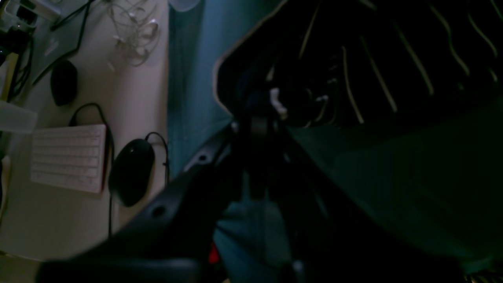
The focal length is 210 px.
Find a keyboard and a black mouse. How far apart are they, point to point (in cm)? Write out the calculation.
Keyboard: pixel (68, 147), depth ≈ 43.4 cm
Black mouse: pixel (131, 166), depth ≈ 32.5 cm
Difference across the image ≈ 19.6 cm
Depth difference = 43.4 - 32.5 = 10.9 cm
Distance = √(difference across the image² + depth difference²) = √(19.6² + 10.9²) = 22.4 cm
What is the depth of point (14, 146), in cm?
61.0
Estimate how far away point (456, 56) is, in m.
0.174
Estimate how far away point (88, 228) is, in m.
0.387
